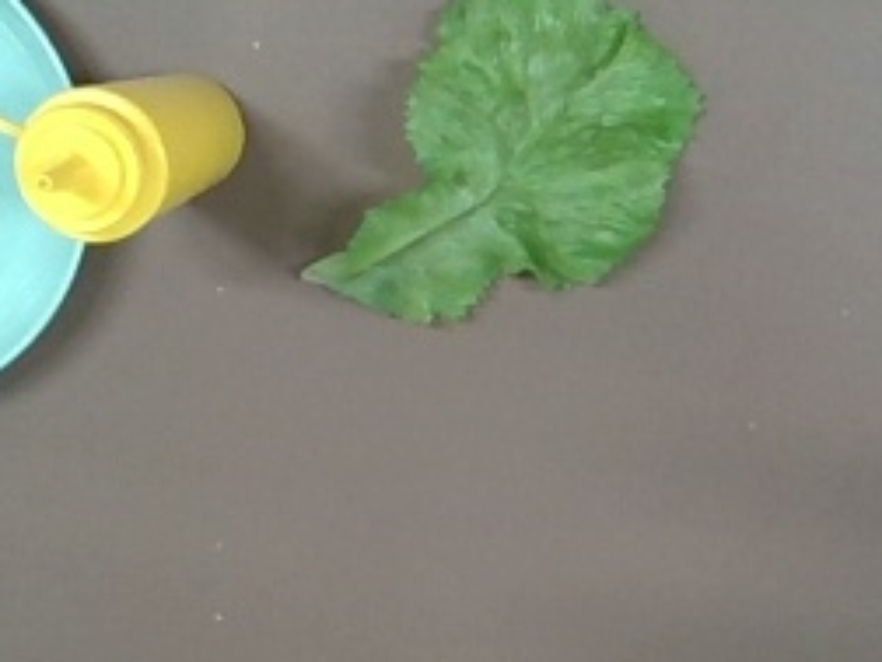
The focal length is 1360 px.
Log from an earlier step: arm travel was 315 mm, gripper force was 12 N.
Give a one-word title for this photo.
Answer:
Lettuce
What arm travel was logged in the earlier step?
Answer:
The logged arm travel was 315 mm.
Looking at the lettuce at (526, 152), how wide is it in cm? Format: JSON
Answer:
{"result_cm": 11.1}
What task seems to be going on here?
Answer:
It looks like food items are being handled or arranged on a table, though the exact task isn't clear.
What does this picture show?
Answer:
A green lettuce leaf lies on a plain grey-brown surface next to a yellow squeeze bottle and part of a turquoise plate-like object.
